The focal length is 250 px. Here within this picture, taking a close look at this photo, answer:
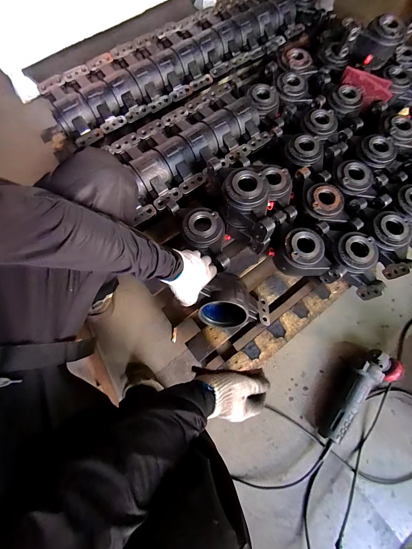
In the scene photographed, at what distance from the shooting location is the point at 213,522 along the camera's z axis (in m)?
0.275

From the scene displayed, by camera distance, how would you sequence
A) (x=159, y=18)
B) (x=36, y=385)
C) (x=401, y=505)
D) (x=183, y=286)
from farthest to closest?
(x=159, y=18) > (x=401, y=505) > (x=183, y=286) > (x=36, y=385)

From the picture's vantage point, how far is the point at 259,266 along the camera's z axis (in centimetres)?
78.2

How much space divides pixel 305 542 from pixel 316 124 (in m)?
1.049

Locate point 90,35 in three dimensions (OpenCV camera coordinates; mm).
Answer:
(-458, -951, 943)

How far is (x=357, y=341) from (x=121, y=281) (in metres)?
0.708

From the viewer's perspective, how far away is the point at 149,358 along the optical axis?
71.8 cm

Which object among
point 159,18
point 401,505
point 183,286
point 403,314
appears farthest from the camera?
point 159,18

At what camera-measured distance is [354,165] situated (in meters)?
0.665

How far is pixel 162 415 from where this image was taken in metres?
0.350

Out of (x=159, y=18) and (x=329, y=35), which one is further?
(x=159, y=18)

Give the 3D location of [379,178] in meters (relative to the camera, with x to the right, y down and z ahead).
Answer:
(0.471, -0.262, 0.663)

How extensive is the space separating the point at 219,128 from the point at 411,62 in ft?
2.314

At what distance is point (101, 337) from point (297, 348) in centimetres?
55.6

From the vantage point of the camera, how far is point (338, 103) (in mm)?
741

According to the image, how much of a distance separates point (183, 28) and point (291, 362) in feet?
3.702

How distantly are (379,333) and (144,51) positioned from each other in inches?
44.76

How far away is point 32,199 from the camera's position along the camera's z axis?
0.880 ft

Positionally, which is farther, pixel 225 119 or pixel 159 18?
pixel 159 18

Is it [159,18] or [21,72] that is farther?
[159,18]

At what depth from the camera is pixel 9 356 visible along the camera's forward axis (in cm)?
32.6

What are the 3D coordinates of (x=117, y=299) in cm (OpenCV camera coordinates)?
(-26.6, 7.2, 75.3)

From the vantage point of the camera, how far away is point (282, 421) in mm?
658
